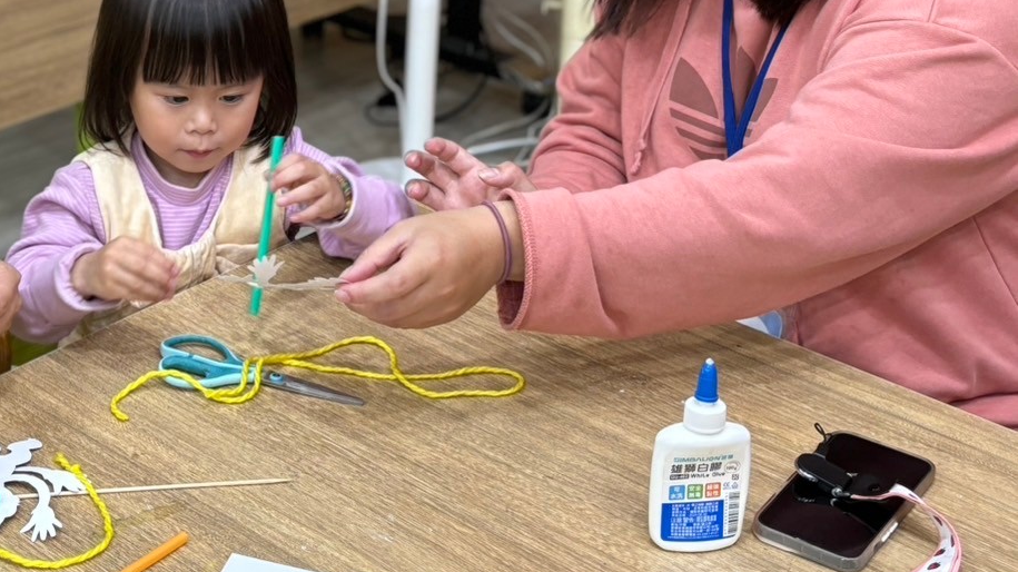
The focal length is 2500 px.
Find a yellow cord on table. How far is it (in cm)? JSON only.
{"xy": [308, 365], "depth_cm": 163.9}
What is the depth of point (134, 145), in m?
1.96
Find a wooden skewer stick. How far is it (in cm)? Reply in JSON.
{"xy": [169, 486], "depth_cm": 151.0}
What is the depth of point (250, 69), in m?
1.92
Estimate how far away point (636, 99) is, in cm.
184.5
